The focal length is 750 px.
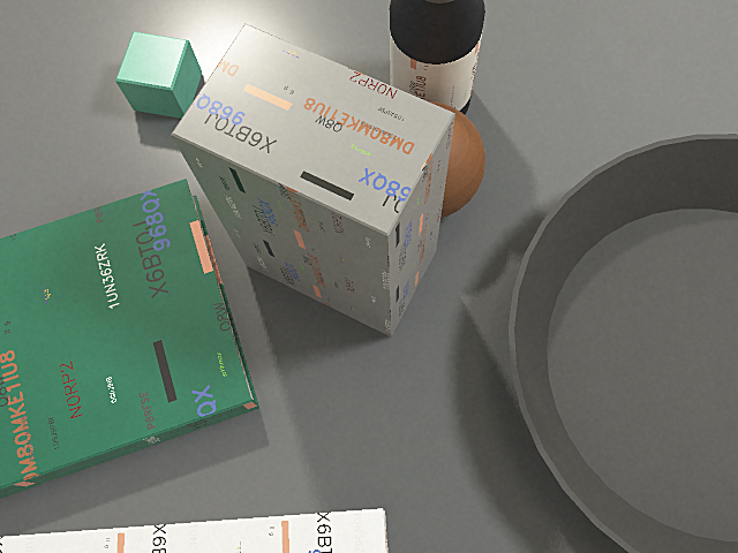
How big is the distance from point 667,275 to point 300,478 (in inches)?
9.32

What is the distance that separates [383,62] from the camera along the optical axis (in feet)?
1.60

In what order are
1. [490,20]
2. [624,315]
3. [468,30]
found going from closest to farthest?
[468,30] → [624,315] → [490,20]

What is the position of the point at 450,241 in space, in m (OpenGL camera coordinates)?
(0.048, 0.021, -0.448)

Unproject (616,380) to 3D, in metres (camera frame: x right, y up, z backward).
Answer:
(0.136, -0.057, -0.415)

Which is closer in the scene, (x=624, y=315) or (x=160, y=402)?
(x=160, y=402)

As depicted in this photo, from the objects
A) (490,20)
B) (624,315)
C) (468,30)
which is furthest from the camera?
(490,20)

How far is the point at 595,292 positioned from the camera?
0.43 meters

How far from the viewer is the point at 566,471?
1.212ft

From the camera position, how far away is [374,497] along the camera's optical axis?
40.4 cm

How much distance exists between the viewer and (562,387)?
41.5 centimetres

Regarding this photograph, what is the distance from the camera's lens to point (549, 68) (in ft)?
1.59

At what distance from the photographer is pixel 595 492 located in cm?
37.8

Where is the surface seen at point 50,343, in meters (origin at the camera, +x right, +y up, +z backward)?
(-0.174, -0.037, -0.412)

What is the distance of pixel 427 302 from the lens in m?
0.44

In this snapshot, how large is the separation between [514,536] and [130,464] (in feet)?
0.69

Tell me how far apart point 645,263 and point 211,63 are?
299mm

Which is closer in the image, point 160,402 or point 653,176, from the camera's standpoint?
point 160,402

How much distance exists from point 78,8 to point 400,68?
0.24 m

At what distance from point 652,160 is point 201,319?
0.867 feet

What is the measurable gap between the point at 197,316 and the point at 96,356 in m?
0.06

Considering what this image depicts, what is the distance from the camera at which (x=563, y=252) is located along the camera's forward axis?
42.2cm

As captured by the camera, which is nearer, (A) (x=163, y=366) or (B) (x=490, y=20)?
(A) (x=163, y=366)
